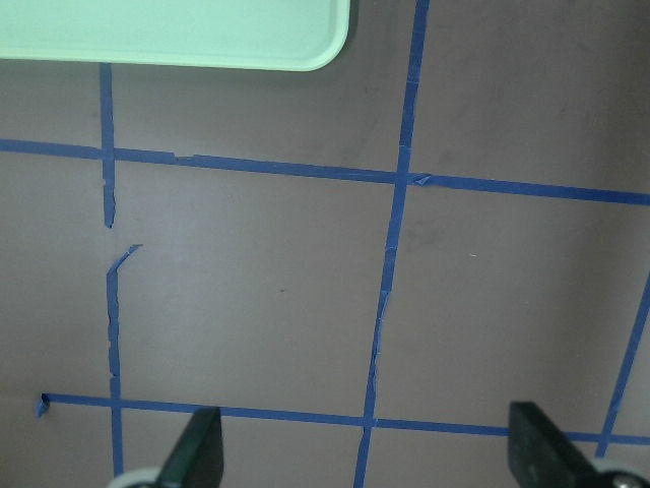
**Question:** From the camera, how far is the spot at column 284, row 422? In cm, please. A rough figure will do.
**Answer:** Roughly 46cm from the viewpoint.

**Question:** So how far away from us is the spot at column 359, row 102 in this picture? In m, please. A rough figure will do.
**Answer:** It's 0.37m away.

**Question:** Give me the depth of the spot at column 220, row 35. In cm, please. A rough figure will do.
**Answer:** The depth is 36cm.

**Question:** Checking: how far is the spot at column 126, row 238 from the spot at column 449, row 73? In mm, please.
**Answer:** I get 299mm.

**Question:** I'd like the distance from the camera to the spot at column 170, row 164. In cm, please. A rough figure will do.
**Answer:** The spot at column 170, row 164 sits about 39cm away.

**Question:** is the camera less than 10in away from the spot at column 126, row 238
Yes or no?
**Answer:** No.

